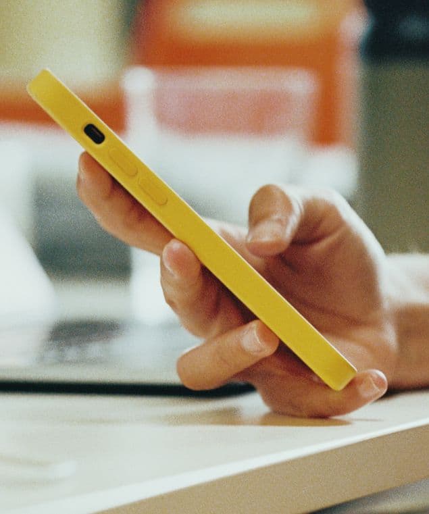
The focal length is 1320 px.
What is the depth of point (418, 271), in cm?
61.8
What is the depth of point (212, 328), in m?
0.514
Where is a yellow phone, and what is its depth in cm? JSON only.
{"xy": [192, 229], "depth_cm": 44.6}
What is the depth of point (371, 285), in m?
0.549
